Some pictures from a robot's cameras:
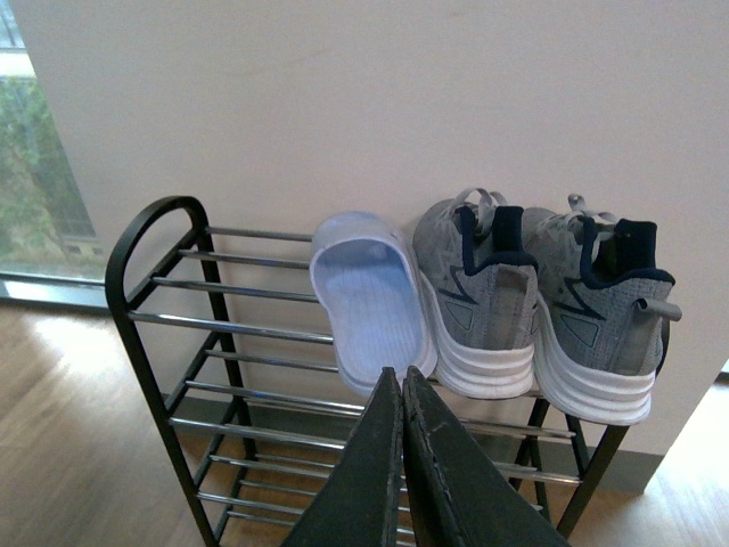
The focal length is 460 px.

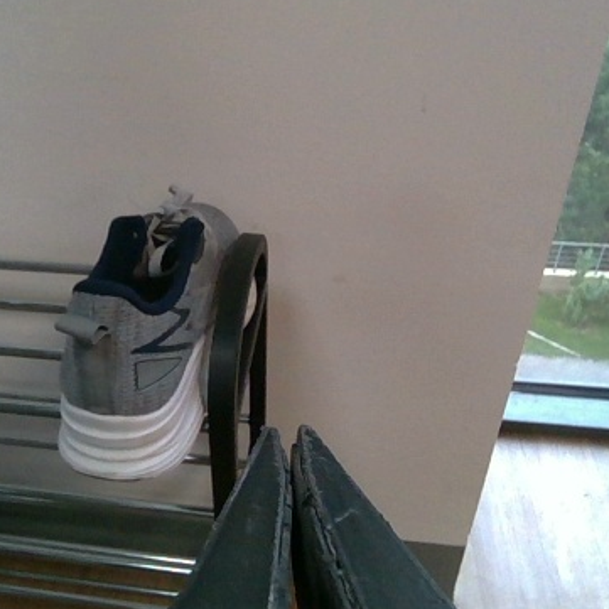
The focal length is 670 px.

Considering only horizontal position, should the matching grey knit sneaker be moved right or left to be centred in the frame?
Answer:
right
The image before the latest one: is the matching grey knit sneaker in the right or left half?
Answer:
right
